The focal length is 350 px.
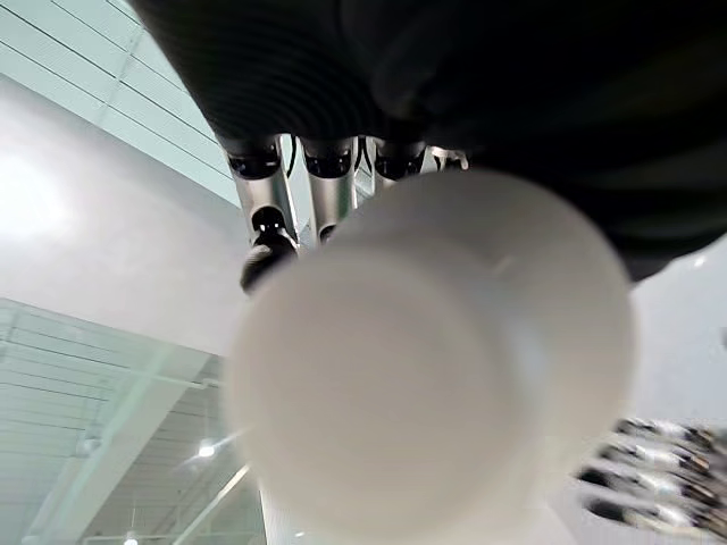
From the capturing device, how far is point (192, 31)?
6.1 cm

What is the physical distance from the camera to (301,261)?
0.067m

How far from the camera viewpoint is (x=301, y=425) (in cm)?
6.4

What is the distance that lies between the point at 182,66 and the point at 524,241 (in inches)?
2.97

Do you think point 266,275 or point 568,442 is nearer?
point 568,442

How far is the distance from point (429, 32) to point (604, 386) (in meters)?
0.070

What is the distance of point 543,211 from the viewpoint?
62 millimetres

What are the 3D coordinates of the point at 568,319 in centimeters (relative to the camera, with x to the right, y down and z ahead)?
(3.6, 0.5, 6.4)

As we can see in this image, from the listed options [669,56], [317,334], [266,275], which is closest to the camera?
[669,56]

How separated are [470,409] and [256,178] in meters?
0.096

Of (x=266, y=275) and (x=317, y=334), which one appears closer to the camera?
(x=317, y=334)

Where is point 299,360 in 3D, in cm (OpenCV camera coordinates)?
(-1.3, 1.2, 6.4)

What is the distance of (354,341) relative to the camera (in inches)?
2.37

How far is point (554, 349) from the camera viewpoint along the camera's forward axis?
0.206 ft

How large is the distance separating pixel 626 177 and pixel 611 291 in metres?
0.021

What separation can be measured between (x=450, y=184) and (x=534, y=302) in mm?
27

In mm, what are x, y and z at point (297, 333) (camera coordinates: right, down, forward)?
(-13, 7, 64)

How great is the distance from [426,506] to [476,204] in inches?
2.10

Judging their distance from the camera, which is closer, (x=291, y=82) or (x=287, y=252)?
(x=291, y=82)

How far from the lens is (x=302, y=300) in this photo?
64mm

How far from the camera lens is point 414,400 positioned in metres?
0.057

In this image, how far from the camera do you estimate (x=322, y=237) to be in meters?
0.139

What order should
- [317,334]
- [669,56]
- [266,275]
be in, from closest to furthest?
[669,56], [317,334], [266,275]
